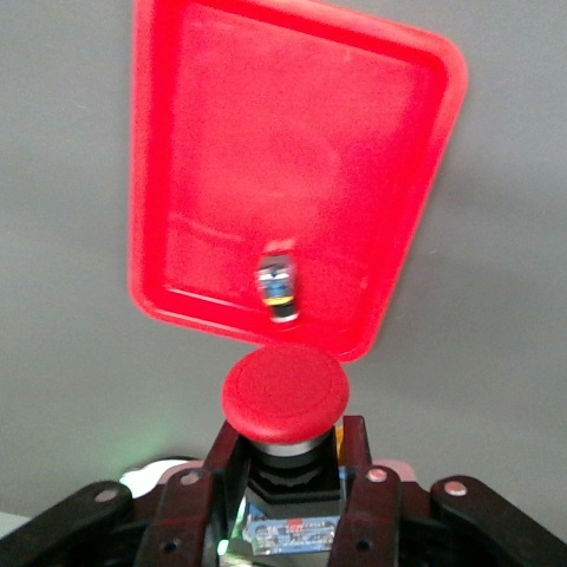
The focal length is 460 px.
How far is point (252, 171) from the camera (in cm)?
43.8
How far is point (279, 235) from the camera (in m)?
0.470
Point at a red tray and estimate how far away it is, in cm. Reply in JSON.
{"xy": [293, 121], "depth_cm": 41.1}
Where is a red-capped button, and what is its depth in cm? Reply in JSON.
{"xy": [286, 395], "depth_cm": 13.4}
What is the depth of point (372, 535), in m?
0.089
